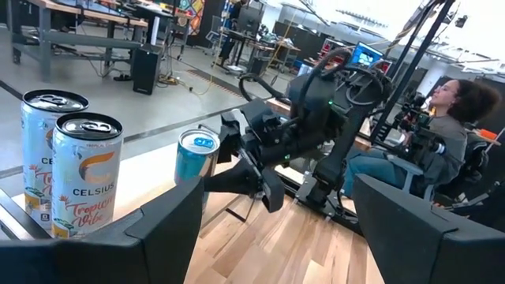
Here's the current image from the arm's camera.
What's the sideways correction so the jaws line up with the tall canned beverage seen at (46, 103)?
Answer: left: 21.2 centimetres
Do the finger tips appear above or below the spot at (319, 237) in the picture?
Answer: above
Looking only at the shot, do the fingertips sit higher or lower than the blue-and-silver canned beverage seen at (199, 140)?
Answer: lower
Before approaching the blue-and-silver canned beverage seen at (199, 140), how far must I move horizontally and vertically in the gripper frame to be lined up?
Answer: left: 8.6 centimetres and down: 6.0 centimetres
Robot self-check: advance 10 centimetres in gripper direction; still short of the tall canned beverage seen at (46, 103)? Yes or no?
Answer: yes
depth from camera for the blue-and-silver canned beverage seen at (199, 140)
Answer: approximately 35.0 centimetres
